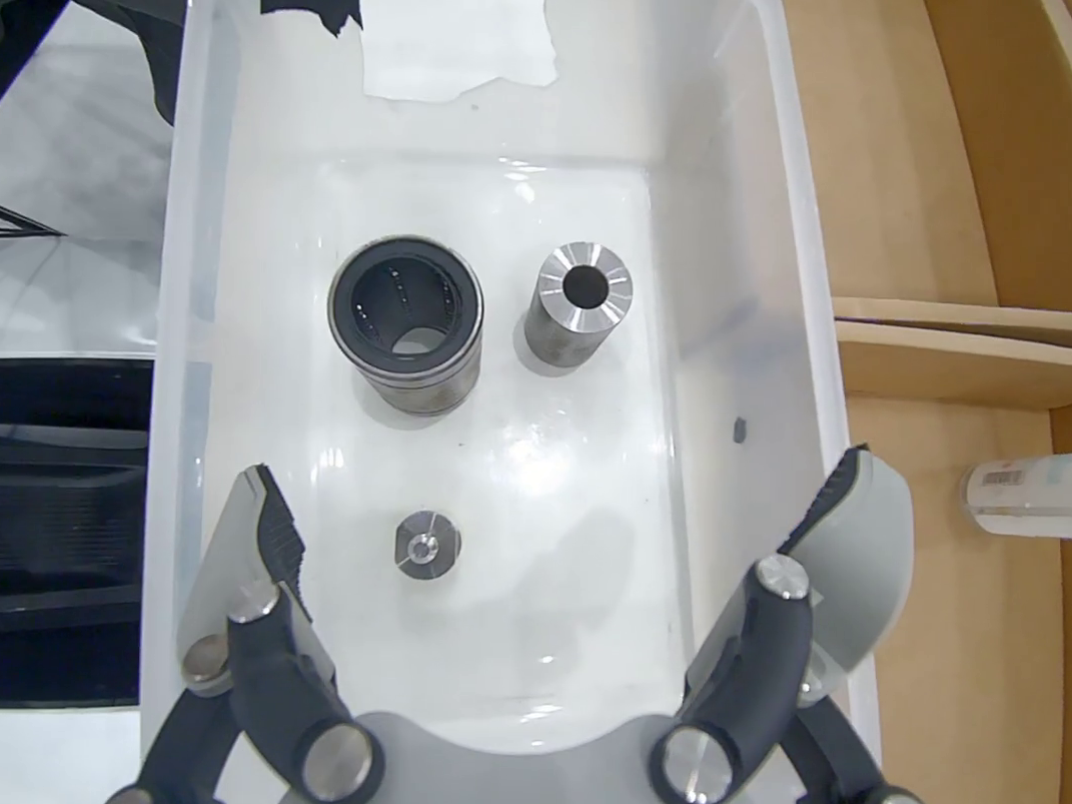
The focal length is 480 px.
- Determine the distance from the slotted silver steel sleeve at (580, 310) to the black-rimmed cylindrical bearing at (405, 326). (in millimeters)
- 84 millimeters.
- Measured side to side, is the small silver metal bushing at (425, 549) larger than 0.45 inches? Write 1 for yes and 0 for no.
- 1
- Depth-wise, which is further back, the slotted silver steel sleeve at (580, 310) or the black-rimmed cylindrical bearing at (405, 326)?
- The black-rimmed cylindrical bearing.
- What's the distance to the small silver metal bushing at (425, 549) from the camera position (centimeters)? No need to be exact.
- 17 centimeters.
